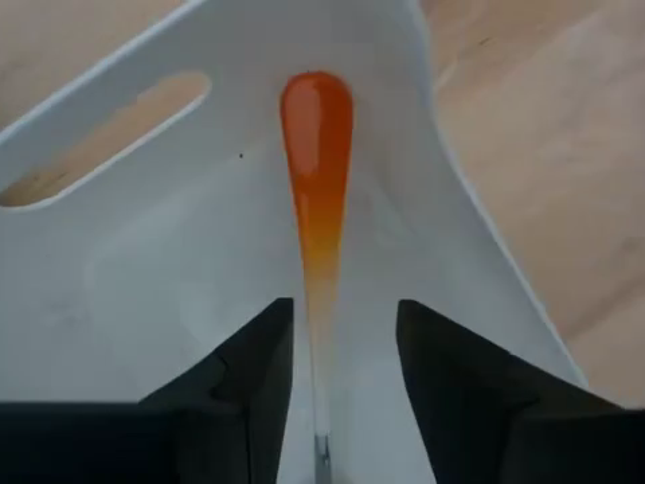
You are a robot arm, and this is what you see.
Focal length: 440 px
measured distance point (258, 152) to point (532, 274) (m):
0.108
sensor-to-point (258, 152) distance (m):
0.157
point (532, 274) range from camera (m):
0.158
point (441, 178) to point (403, 151) straight line (m):
0.017
depth at point (403, 151) (m):
0.156
point (579, 155) range from camera (m):
0.155
true distance point (39, 312) to point (86, 171) (m):
0.057
point (86, 171) observed depth (m):
0.158
